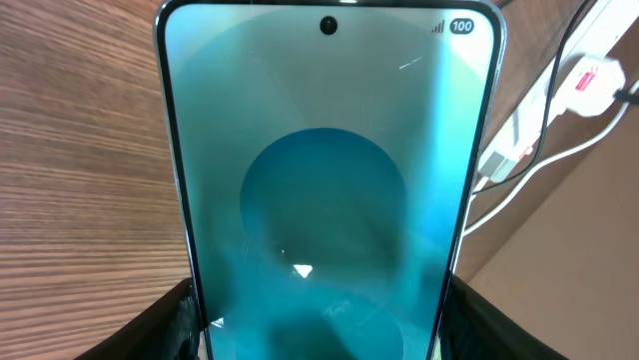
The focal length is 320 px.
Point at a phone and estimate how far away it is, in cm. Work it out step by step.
Location: (326, 93)
Edge pixels: (176, 180), (471, 180)
Size in the image = 471 - 176 = 295 px
Actual size ≈ 6.9 cm
Distance from the camera = focal length × actual size / size in the image = 320 × 6.9 / 295 = 7.5 cm
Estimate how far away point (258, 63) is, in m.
0.066
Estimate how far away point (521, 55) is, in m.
0.291
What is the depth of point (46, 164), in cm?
14.1
